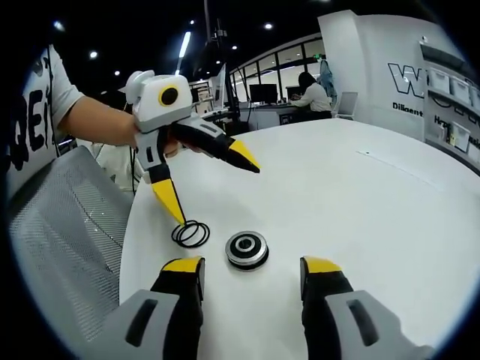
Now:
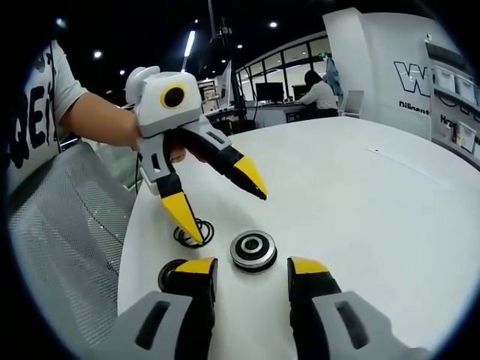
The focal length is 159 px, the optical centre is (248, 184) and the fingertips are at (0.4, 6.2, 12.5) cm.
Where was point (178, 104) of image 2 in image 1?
[173, 102]
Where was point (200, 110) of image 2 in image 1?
[193, 110]
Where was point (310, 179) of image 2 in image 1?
[302, 181]
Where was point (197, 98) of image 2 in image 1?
[190, 97]
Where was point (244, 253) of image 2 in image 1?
[238, 252]
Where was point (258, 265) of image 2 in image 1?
[251, 263]
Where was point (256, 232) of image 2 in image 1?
[249, 232]
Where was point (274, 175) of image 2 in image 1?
[269, 174]
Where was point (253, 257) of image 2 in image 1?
[246, 255]
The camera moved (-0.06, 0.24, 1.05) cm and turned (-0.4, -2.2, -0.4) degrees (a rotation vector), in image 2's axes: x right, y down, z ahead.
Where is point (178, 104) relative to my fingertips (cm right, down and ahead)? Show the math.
Same point in image 1: (173, 102)
Lens distortion: too large to triangulate
Depth ~ 14.3 cm
Right of the camera ~ -7.4 cm
Down from the camera ~ -8.6 cm
From the fingertips = (right, down, depth) - fingertips = (-7.4, -8.6, 14.3) - (0.4, 6.2, 12.5) = (-7.8, -14.8, 1.8) cm
Between the fingers? no
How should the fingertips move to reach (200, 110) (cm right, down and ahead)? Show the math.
Same point in image 1: (193, 110)
Lens distortion: too large to triangulate
Depth ~ 17.3 cm
Right of the camera ~ -5.8 cm
Down from the camera ~ -9.0 cm
From the fingertips = (right, down, depth) - fingertips = (-5.8, -9.0, 17.3) - (0.4, 6.2, 12.5) = (-6.2, -15.2, 4.8) cm
Between the fingers? no
